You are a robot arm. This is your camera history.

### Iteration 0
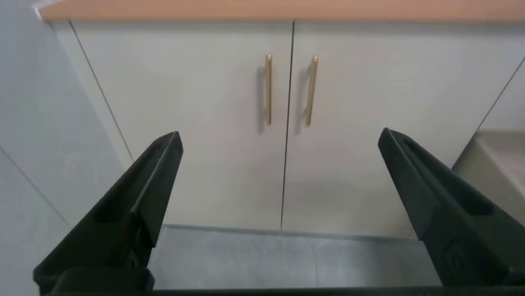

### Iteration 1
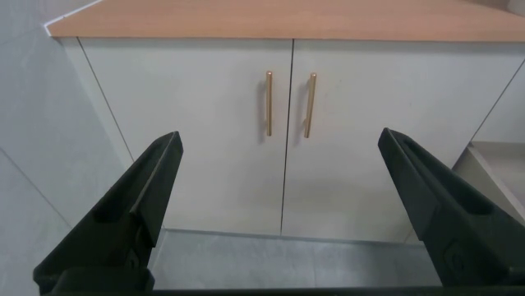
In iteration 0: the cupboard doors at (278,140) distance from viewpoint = 59 cm
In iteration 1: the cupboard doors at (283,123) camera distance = 55 cm
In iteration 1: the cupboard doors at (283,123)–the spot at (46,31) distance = 45 cm
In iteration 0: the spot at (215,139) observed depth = 60 cm
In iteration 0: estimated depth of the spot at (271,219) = 80 cm
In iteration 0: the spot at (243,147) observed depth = 61 cm
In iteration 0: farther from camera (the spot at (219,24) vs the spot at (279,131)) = The spot at (279,131)
